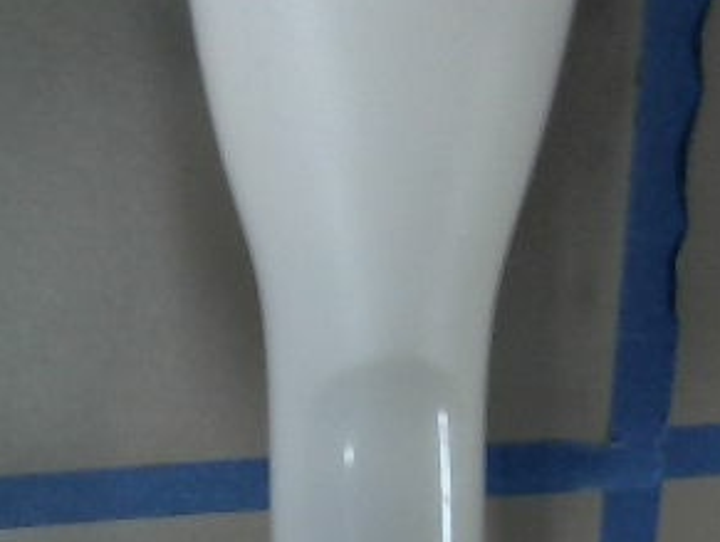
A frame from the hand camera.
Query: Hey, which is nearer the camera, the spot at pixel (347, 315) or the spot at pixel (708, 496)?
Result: spot at pixel (347, 315)
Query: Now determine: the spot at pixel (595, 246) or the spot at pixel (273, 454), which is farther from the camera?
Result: spot at pixel (595, 246)
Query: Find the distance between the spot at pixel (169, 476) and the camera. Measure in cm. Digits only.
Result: 18.1
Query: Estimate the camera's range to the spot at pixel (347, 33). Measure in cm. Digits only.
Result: 10.9
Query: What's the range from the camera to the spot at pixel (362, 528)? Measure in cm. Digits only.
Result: 12.0
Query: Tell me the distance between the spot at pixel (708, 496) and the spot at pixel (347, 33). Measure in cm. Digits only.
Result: 12.0
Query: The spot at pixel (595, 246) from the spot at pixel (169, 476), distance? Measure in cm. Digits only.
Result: 7.5
